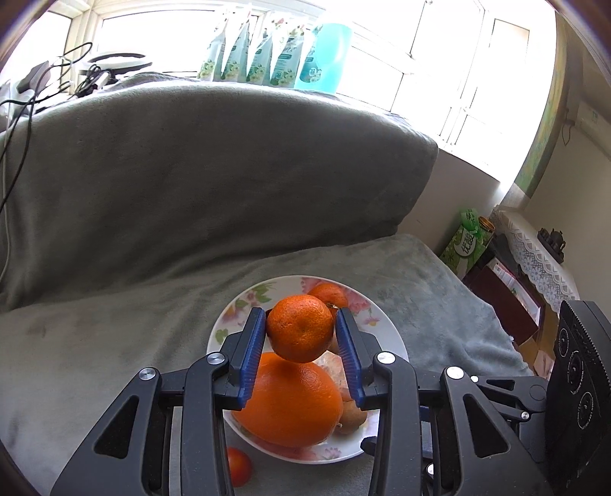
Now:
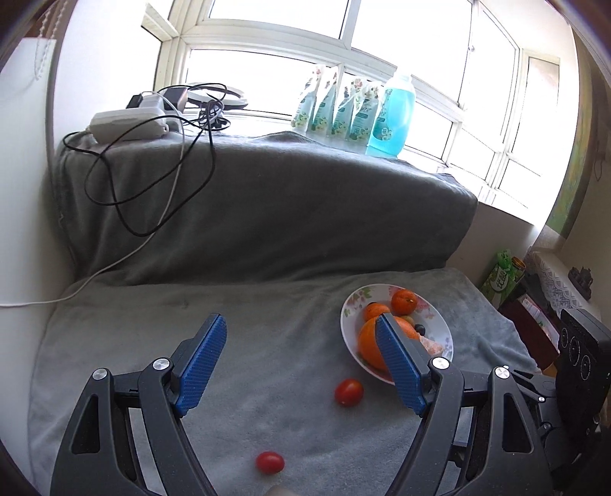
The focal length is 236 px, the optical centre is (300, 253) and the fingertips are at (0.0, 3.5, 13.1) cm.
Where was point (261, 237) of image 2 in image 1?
[107, 226]
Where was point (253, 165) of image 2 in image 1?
[71, 129]
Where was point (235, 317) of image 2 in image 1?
[87, 347]
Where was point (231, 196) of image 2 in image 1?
[56, 179]
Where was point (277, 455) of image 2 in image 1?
out of view
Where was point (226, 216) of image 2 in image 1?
[58, 208]
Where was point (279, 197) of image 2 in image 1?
[111, 165]
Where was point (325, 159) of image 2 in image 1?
[171, 93]
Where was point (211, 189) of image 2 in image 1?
[34, 176]
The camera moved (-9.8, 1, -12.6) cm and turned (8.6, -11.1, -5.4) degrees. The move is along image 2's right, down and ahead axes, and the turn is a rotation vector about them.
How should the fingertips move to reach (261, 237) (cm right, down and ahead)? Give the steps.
In image 1: (107, 226)
Lens distortion: too large to triangulate
Estimated depth ≈ 33.9 cm
Right of the camera ≈ -5.8 cm
Down from the camera ≈ -2.4 cm
Offset = (right, down, depth) - fingertips = (-5.8, -2.4, 33.9) - (0.0, 3.5, 13.1) = (-5.8, -5.9, 20.8) cm
Between the fingers? no
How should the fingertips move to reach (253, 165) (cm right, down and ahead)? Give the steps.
In image 1: (71, 129)
Lens distortion: too large to triangulate
Estimated depth ≈ 27.6 cm
Right of the camera ≈ -6.0 cm
Down from the camera ≈ -11.0 cm
Offset = (right, down, depth) - fingertips = (-6.0, -11.0, 27.6) - (0.0, 3.5, 13.1) = (-6.0, -14.5, 14.5) cm
Between the fingers? no
